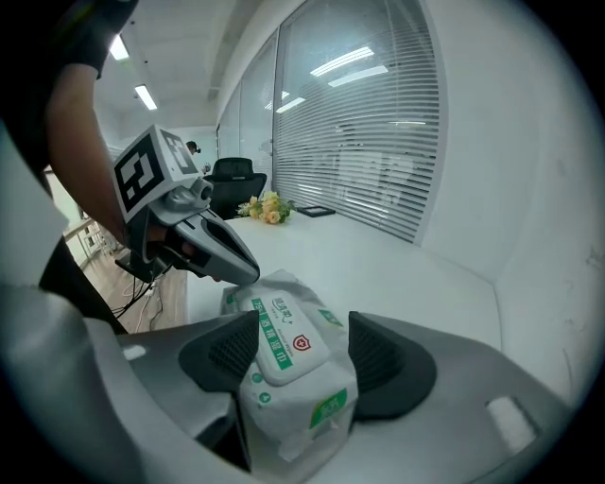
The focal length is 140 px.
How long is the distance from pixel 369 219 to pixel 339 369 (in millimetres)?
627

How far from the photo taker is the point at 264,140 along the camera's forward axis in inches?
45.83

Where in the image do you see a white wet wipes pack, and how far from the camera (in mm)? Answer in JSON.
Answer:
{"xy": [287, 364], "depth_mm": 103}

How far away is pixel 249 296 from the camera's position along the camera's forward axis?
16.8cm

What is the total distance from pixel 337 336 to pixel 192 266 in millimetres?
170

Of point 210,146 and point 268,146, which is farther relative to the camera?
point 210,146

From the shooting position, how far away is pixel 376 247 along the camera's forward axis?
0.43m

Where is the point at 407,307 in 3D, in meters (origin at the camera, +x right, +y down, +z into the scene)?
(0.194, 0.124, 0.219)

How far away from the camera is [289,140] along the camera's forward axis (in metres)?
0.91

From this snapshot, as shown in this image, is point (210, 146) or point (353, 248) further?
point (210, 146)

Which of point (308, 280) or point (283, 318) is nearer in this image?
point (283, 318)

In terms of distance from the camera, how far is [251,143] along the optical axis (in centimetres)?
142.2

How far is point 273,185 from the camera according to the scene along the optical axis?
1242 millimetres

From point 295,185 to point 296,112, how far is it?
523mm

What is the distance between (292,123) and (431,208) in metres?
0.99

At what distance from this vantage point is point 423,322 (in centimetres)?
18.6

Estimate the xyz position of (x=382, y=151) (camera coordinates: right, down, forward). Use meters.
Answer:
(0.322, -0.368, 0.490)

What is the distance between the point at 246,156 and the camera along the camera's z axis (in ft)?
5.44
